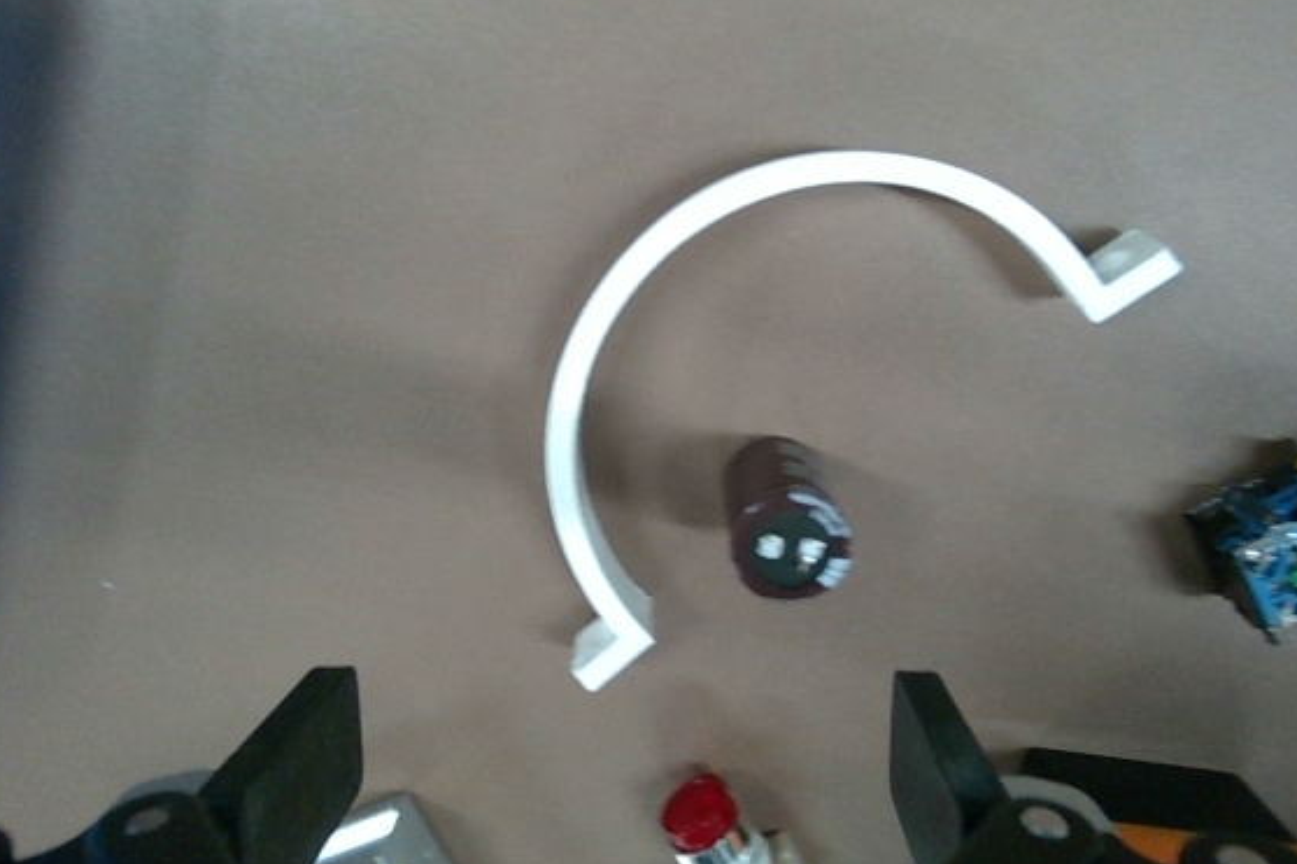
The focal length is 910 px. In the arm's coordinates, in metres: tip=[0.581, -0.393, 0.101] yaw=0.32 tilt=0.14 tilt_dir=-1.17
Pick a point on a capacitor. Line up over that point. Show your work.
Capacitor: pixel (785, 525)
Spot straight below the gripper: (643, 506)
Error right in the image ≈ 0.037 m
Error up in the image ≈ 0.012 m, after correcting for the viewing angle (in raw pixels, the point is below the landing spot)
Image right, in the arm's axes = (cos(yaw), sin(yaw)) = (cos(0.32), sin(0.32)) = (0.949, 0.315)
Image up, in the arm's axes = (-sin(yaw), cos(yaw)) = (-0.315, 0.949)
Move = error right × image right + error up × image up = 0.037 × (0.949, 0.315) + 0.012 × (-0.315, 0.949) = (0.031, 0.023) m
Target = tip + move = (0.581, -0.393) + (0.031, 0.023) = (0.612, -0.370) m
Distance to move = √(0.031² + 0.023²) = 0.039 m
Lined up before moving (within 0.02 m)? 0.039 ≥ 0.02, so no
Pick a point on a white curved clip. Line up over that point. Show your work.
White curved clip: pixel (1132, 266)
Spot straight below the gripper: (643, 506)
Error right in the image ≈ 0.128 m
Error up in the image ≈ 0.072 m
Image right, in the arm's axes = (cos(yaw), sin(yaw)) = (cos(0.32), sin(0.32)) = (0.949, 0.315)
Image up, in the arm's axes = (-sin(yaw), cos(yaw)) = (-0.315, 0.949)
Move = error right × image right + error up × image up = 0.128 × (0.949, 0.315) + 0.072 × (-0.315, 0.949) = (0.099, 0.109) m
Target = tip + move = (0.581, -0.393) + (0.099, 0.109) = (0.680, -0.284) m
Distance to move = √(0.099² + 0.109²) = 0.147 m
Lined up before moving (within 0.02 m)? 0.147 ≥ 0.02, so no
